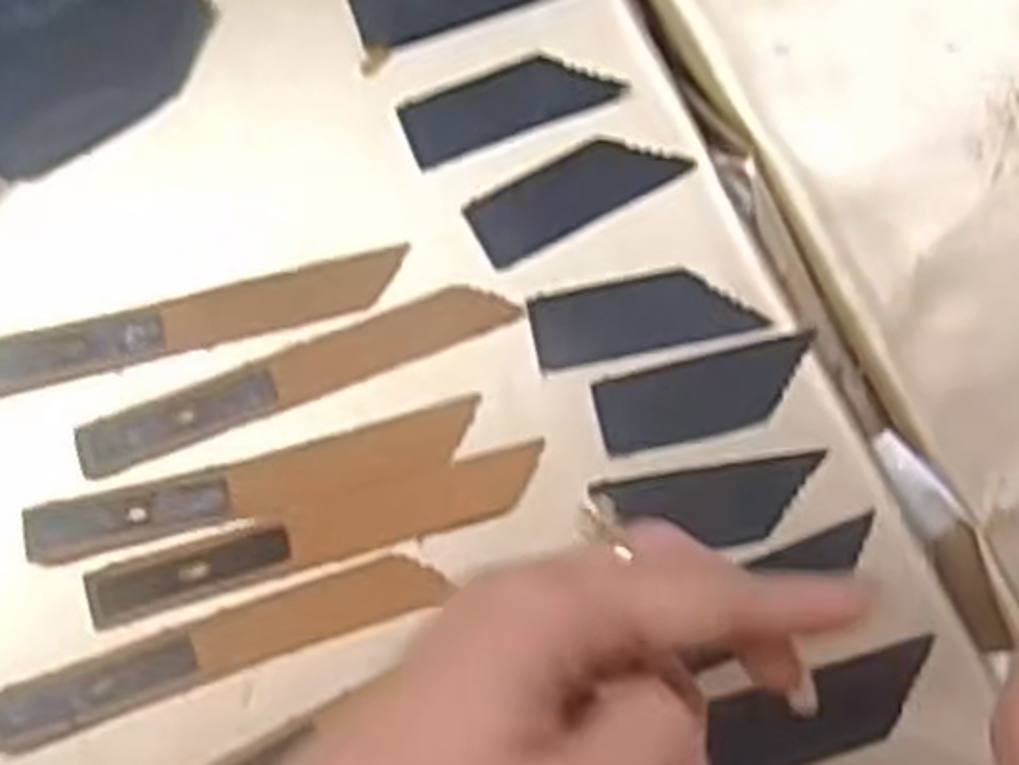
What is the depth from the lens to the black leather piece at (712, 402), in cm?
38.3
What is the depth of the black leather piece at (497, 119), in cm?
40.7
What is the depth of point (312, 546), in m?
0.371
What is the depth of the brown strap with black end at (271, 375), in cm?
38.6
